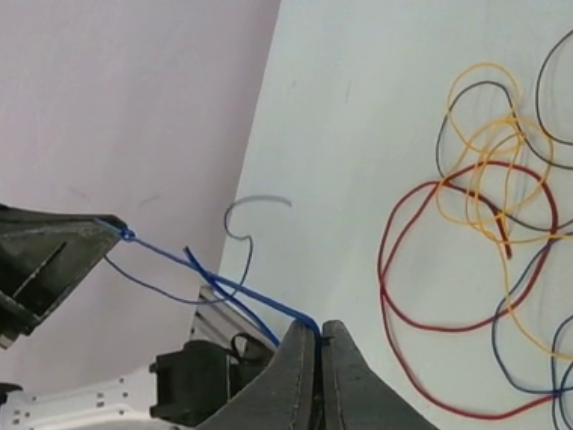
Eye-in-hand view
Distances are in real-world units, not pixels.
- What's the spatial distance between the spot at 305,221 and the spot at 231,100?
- 30.4 cm
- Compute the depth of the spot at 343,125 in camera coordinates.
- 68.6 cm
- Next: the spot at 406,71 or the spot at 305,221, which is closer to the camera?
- the spot at 406,71
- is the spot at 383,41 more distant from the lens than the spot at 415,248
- yep
